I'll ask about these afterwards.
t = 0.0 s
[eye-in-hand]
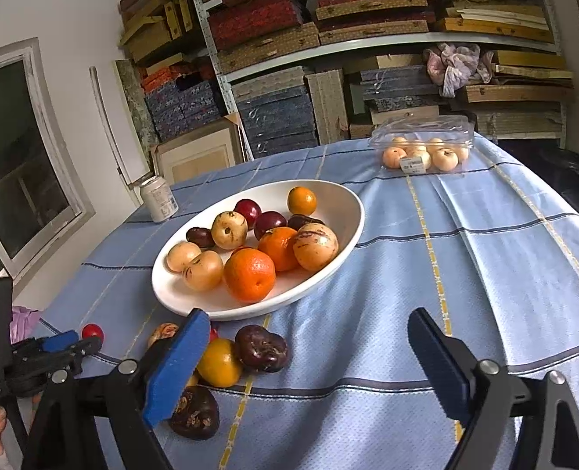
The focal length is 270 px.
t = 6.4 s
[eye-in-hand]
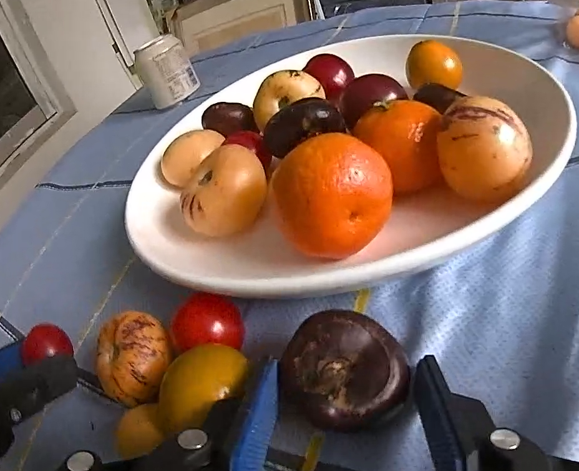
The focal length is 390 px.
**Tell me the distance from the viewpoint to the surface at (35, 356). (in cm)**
Its depth is about 14.6 centimeters.

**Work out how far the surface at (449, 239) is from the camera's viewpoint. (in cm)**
Somewhere near 10.8 centimeters.

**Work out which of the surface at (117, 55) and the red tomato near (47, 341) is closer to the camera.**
Going with the red tomato near (47, 341).

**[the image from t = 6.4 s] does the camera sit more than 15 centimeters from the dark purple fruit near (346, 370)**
No

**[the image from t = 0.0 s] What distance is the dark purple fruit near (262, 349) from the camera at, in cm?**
Its depth is about 17.5 centimeters.

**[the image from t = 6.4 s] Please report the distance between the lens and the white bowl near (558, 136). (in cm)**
13.1 centimeters.

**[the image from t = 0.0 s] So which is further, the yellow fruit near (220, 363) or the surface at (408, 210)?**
I think the surface at (408, 210).

